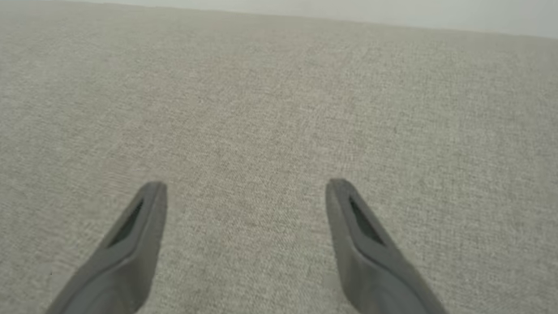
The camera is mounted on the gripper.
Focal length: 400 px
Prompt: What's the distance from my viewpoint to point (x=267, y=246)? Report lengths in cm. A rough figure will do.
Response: 15 cm

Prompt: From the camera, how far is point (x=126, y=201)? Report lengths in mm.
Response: 168 mm

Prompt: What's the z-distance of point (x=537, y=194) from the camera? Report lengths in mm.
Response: 161 mm

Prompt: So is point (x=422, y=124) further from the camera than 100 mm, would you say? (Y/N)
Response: Y

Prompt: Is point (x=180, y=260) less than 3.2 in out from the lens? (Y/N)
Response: N

